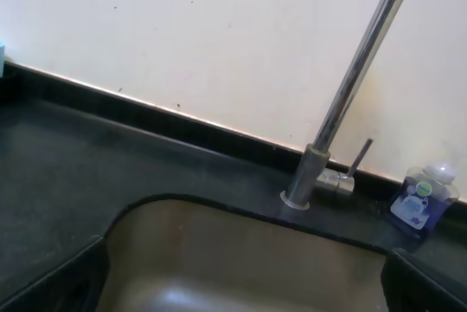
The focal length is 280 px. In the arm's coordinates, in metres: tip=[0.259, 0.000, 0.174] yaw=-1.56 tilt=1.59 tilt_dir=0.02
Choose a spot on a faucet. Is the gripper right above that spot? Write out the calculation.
Faucet: at (342, 96)
Going straight down, the gripper lands: below the image
Gap right in the image ≈ 0.114 m
Gap up in the image ≈ 0.279 m
Image right, in the arm's axes = (cos(yaw), sin(yaw)) = (cos(-1.56), sin(-1.56)) = (0.011, -1.000)
Image up, in the arm's axes = (-sin(yaw), cos(yaw)) = (1.000, 0.011)
Move = gap right * image right + gap up * image up = 0.114 * (0.011, -1.000) + 0.279 * (1.000, 0.011) = (0.280, -0.111) m
Goal = tip + move = (0.259, 0.000) + (0.280, -0.111) = (0.539, -0.111) m
Distance to move = sqrt(0.280^2 + (-0.111)^2) = 0.301 m
Lined up (within 0.02 m)? 0.301 >= 0.02, so no
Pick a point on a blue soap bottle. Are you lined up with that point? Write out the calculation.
Blue soap bottle: at (421, 198)
Going straight down, the gripper lands: below the image
Gap right in the image ≈ 0.297 m
Gap up in the image ≈ 0.287 m
Image right, in the arm's axes = (cos(yaw), sin(yaw)) = (cos(-1.56), sin(-1.56)) = (0.011, -1.000)
Image up, in the arm's axes = (-sin(yaw), cos(yaw)) = (1.000, 0.011)
Move = gap right * image right + gap up * image up = 0.297 * (0.011, -1.000) + 0.287 * (1.000, 0.011) = (0.290, -0.294) m
Goal = tip + move = (0.259, 0.000) + (0.290, -0.294) = (0.549, -0.294) m
Distance to move = sqrt(0.290^2 + (-0.294)^2) = 0.413 m
Lined up (within 0.02 m)? 0.413 >= 0.02, so no
